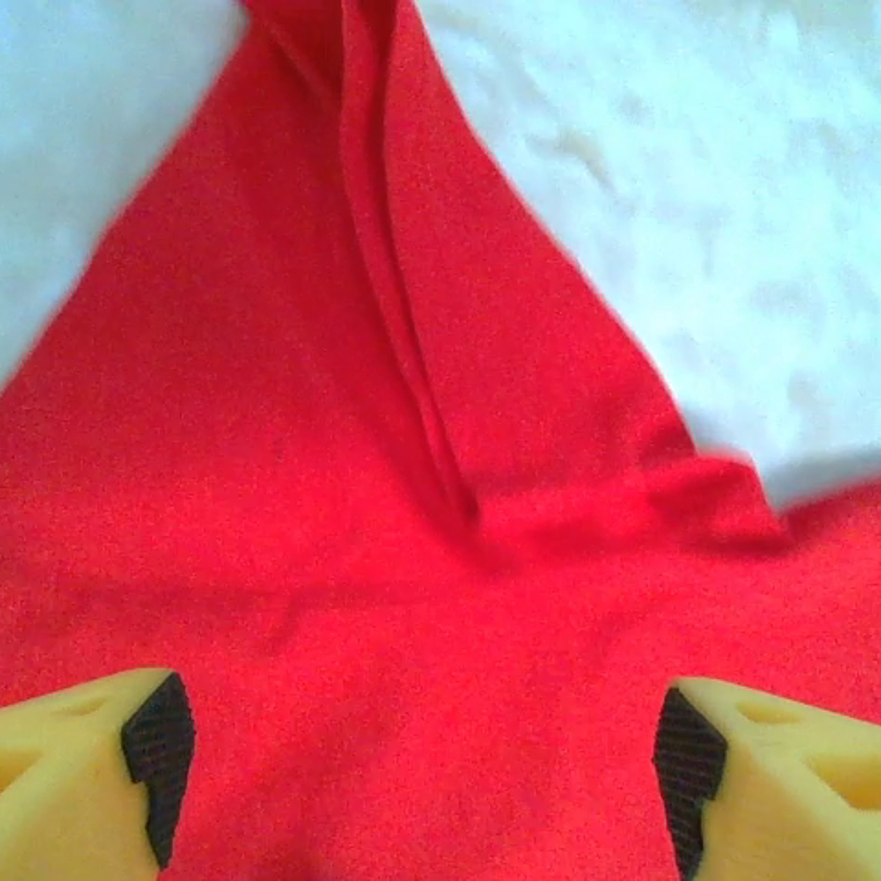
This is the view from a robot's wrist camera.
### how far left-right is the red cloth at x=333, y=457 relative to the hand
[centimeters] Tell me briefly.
For the red cloth: 2.3 cm to the left.

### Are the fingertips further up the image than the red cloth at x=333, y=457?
No.

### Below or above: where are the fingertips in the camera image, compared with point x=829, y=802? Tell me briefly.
In the camera image, the fingertips are above point x=829, y=802.

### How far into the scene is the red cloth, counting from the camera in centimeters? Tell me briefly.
Maybe 18.1 cm.

